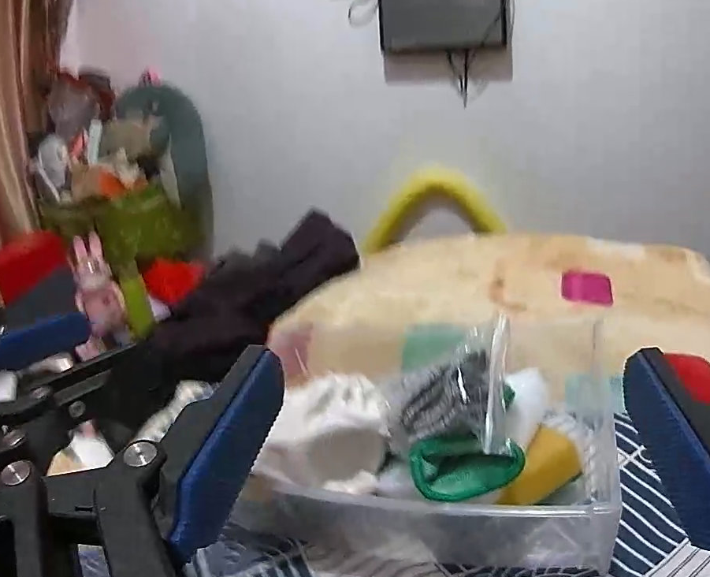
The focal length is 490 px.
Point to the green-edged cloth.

(464, 470)

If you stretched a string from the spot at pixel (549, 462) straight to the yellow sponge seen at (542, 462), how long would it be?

Approximately 0.005 m.

